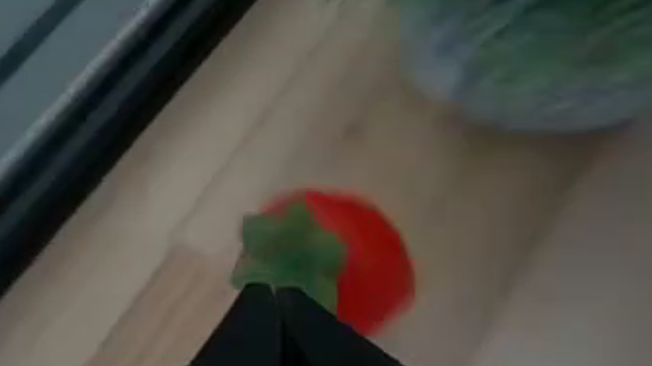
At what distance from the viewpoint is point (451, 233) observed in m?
0.194

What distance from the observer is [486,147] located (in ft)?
0.684

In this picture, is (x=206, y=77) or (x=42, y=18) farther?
(x=42, y=18)

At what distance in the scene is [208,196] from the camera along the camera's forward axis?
20.7 centimetres

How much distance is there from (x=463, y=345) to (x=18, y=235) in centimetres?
13.7

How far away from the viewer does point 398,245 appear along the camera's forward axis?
14.9 cm

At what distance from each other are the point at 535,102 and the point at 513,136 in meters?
0.027

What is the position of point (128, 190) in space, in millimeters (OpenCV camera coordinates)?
(-68, 3, 211)

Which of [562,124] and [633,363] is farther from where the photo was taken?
[562,124]

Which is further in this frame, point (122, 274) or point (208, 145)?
point (208, 145)

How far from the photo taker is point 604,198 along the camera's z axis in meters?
0.197

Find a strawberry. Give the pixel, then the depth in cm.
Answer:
[339, 259], 13.5 cm

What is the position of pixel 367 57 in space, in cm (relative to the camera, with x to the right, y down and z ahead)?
(1.3, -4.4, 23.1)

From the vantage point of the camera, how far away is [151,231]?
202mm

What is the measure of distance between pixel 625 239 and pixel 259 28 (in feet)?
0.464

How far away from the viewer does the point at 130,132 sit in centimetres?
21.7

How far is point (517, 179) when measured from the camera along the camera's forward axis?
20.2 cm

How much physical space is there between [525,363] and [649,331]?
32mm
